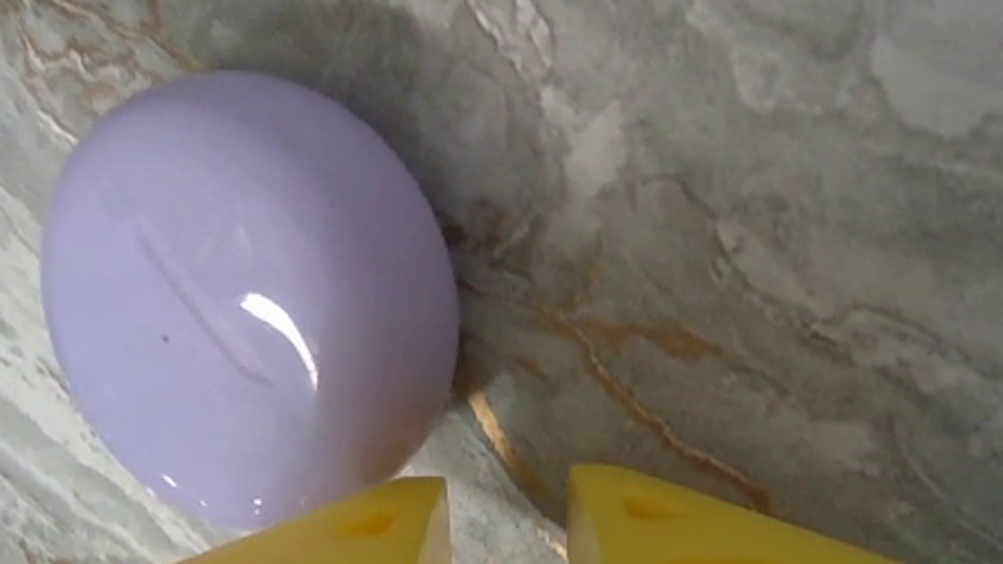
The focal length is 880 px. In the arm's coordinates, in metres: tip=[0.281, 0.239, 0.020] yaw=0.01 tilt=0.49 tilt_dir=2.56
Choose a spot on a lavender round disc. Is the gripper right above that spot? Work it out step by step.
Lavender round disc: at (252, 313)
Where the gripper would land: (526, 486)
Gap right in the picture ≈ -0.019 m
Gap up in the picture ≈ 0.024 m
Picture right, in the arm's axes = (cos(yaw), sin(yaw)) = (cos(0.01), sin(0.01)) = (1.000, 0.010)
Picture up, in the arm's axes = (-sin(yaw), cos(yaw)) = (-0.010, 1.000)
Move = gap right * picture right + gap up * picture up = -0.019 * (1.000, 0.010) + 0.024 * (-0.010, 1.000) = (-0.019, 0.024) m
Target = tip + move = (0.281, 0.239) + (-0.019, 0.024) = (0.262, 0.263) m
Length of the move = sqrt((-0.019)^2 + 0.024^2) = 0.031 m
Lined up (within 0.02 m)? 0.031 >= 0.02, so no
